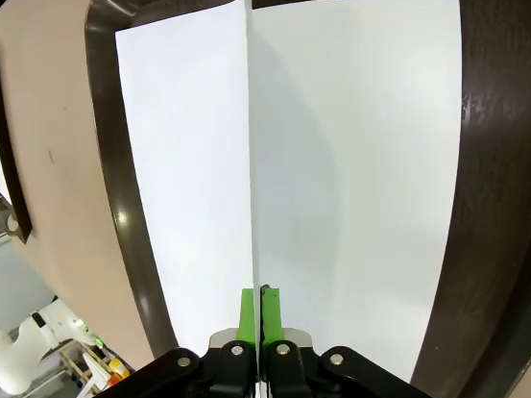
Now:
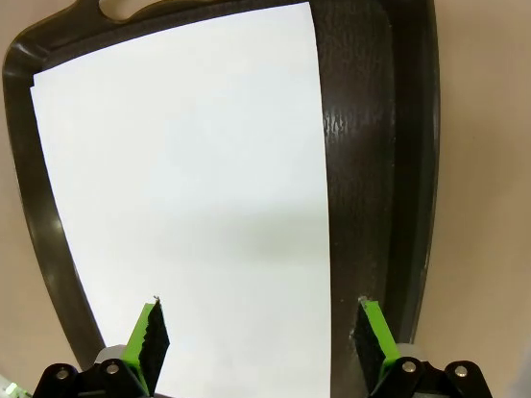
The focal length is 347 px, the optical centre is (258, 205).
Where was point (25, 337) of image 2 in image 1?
[99, 286]
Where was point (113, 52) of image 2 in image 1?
[213, 13]
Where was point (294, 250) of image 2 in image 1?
[399, 282]
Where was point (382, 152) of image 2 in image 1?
[529, 196]
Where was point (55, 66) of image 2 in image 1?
[144, 24]
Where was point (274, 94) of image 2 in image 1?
[411, 95]
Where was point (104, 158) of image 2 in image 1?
[196, 133]
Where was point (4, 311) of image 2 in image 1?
[81, 258]
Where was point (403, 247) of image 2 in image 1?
[521, 310]
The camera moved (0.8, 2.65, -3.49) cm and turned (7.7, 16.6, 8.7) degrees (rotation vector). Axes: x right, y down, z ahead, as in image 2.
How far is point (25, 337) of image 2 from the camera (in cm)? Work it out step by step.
Same point in image 1: (99, 286)
Lens distortion: too large to triangulate
Depth by eye: about 37.5 cm
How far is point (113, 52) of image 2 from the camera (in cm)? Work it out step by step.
Same point in image 1: (213, 13)
Lens distortion: too large to triangulate
Depth by eye: about 19.4 cm
